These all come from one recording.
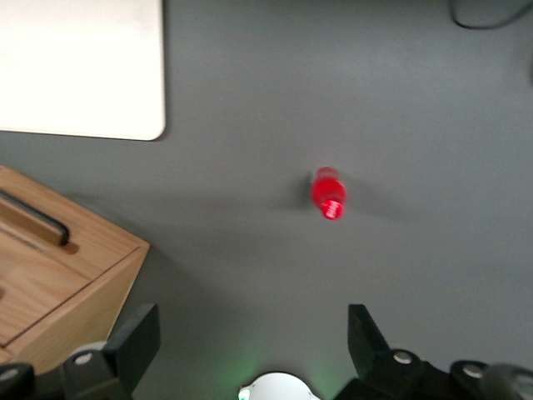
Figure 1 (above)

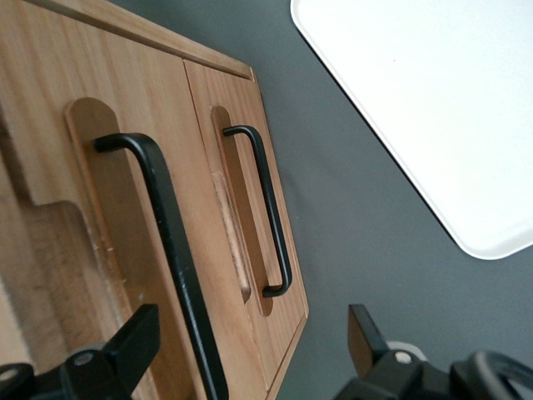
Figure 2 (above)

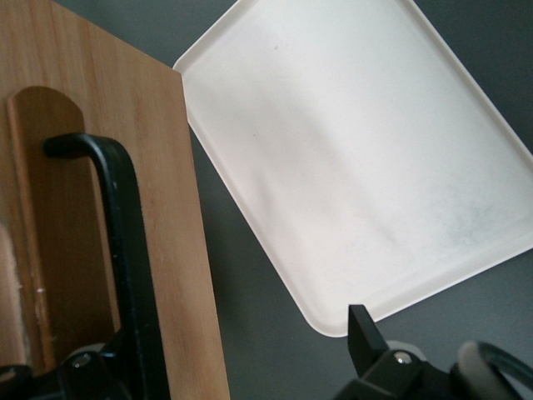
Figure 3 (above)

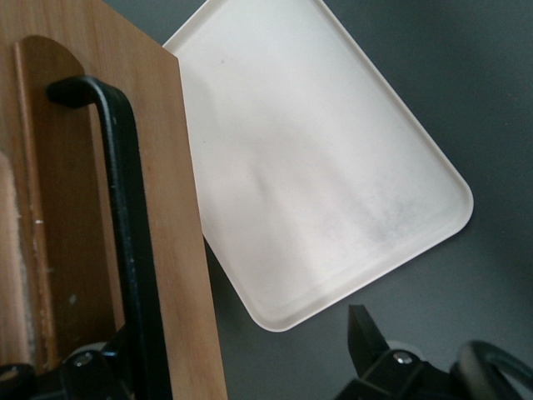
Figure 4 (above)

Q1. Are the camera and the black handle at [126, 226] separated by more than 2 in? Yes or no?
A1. Yes

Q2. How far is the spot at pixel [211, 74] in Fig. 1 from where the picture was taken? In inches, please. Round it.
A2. 22

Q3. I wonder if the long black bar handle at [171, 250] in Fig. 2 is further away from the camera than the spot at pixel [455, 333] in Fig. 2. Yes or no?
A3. No

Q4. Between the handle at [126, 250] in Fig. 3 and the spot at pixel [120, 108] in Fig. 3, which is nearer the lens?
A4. handle at [126, 250] in Fig. 3

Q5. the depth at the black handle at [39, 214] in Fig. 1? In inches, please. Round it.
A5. 21

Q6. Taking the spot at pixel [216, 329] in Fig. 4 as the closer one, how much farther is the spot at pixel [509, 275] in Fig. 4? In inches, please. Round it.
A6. 3

